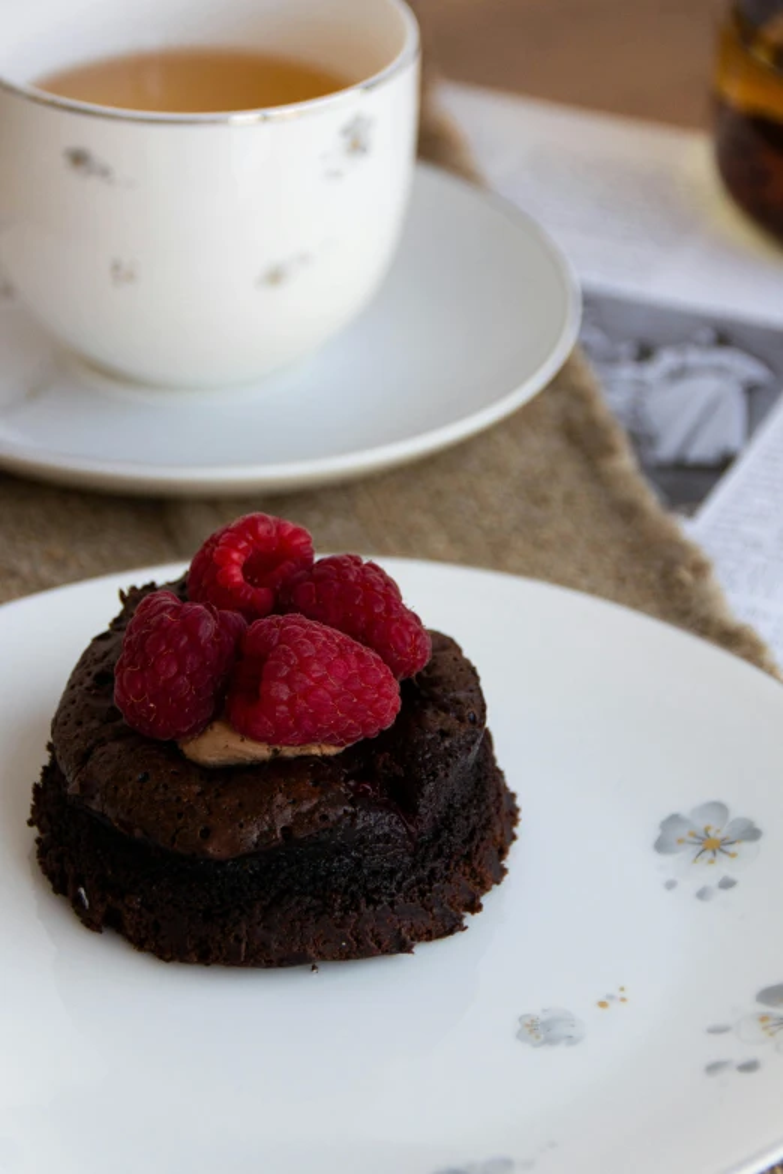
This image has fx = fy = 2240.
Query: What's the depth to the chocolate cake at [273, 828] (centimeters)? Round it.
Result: 32
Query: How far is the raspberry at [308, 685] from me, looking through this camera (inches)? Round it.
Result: 12
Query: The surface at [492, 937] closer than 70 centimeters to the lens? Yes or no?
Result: Yes
